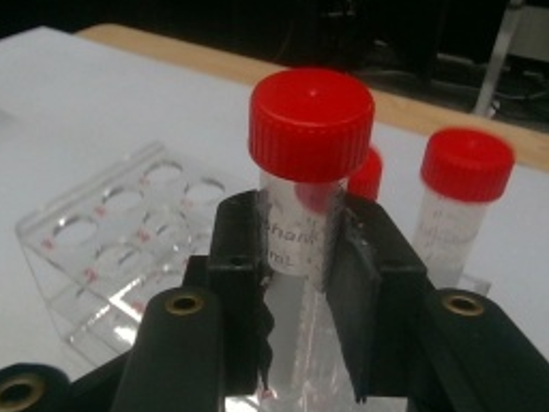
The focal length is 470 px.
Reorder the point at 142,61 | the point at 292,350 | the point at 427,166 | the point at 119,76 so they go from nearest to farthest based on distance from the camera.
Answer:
the point at 292,350, the point at 427,166, the point at 119,76, the point at 142,61

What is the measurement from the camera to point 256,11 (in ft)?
4.978

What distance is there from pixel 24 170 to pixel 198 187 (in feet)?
0.637

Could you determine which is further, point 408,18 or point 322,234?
point 408,18

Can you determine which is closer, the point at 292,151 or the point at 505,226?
the point at 292,151

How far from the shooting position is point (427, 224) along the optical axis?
0.427 ft

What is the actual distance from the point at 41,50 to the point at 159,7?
4.016 ft

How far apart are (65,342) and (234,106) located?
252 mm

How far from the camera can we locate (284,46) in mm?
1566

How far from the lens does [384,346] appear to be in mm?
76

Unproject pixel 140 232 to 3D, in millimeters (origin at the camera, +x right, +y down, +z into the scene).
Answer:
(-51, 10, 174)

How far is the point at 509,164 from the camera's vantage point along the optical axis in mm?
114

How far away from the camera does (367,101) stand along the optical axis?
0.209 ft

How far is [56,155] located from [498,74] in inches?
60.26

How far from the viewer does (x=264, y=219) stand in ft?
0.256

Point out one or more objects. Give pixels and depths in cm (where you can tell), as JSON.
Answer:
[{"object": "red cap", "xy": [309, 166], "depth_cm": 6.3}, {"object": "clear plastic rack", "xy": [108, 249]}]

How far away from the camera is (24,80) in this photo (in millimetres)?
446

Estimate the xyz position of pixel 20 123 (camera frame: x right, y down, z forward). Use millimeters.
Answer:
(-213, -69, 379)
